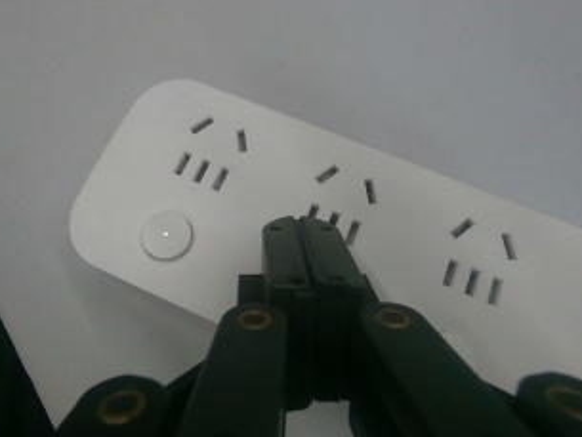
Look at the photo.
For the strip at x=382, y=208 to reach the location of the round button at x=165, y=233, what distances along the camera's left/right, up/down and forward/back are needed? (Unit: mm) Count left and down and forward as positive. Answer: 64, 7, -3
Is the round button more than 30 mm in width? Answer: no
